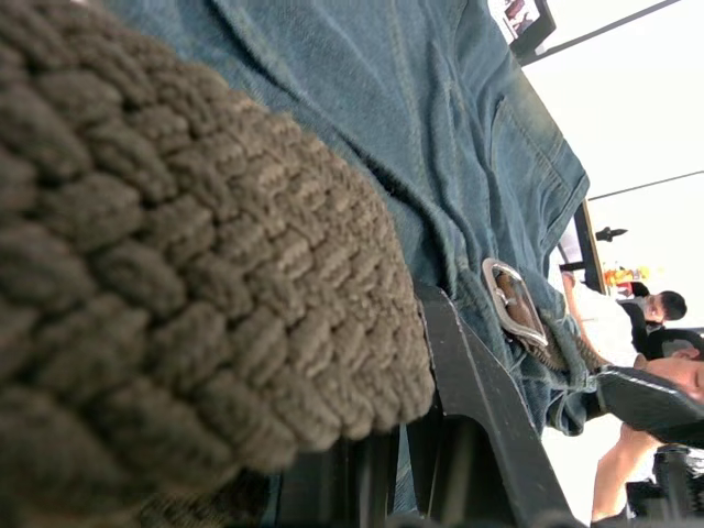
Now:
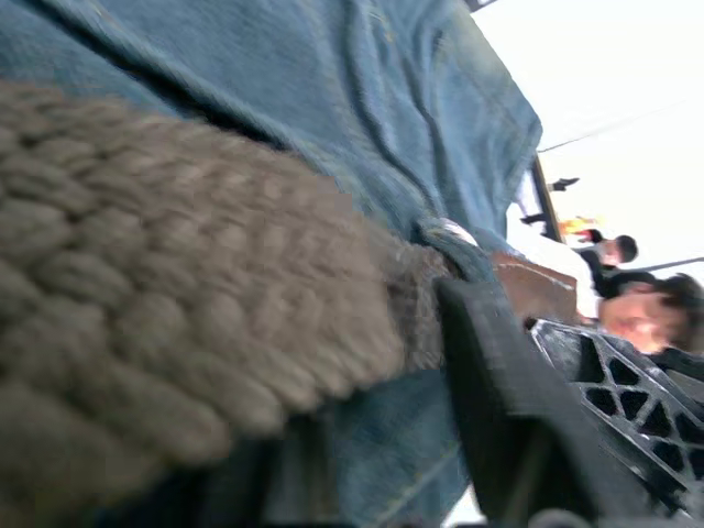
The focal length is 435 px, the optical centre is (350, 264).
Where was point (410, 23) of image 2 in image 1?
[477, 90]
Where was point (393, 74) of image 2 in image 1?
[463, 136]
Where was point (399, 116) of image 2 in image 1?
[464, 170]
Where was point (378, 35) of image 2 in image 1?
[454, 105]
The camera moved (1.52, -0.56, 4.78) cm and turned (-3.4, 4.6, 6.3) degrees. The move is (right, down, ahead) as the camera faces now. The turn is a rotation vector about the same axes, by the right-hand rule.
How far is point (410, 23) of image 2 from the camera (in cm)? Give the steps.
Same point in image 1: (477, 90)
Lens distortion: small
Corrected for the turn = (477, 90) rotated by (3.4, -4.6, -6.3) degrees = (422, 52)
Disparity in y = 52 − 23 = 29 px
Pixels from centre = 52 − 264 = -212 px
Depth = (focal length × move down − pixels from centre × move ahead) ÷ disparity = (435 × (-0.56) − (-212) × 4.78) ÷ 29 = (-243.6 − (-1013.36)) ÷ 29 = 769.76 ÷ 29 = 26.5 cm
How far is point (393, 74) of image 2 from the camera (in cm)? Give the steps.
Same point in image 1: (463, 136)
Lens distortion: small
Corrected for the turn = (463, 136) rotated by (3.4, -4.6, -6.3) degrees = (412, 100)
Disparity in y = 100 − 74 = 26 px
Pixels from centre = 100 − 264 = -164 px
Depth = (focal length × move down − pixels from centre × move ahead) ÷ disparity = (435 × (-0.56) − (-164) × 4.78) ÷ 26 = (-243.6 − (-783.92)) ÷ 26 = 540.32 ÷ 26 = 20.8 cm
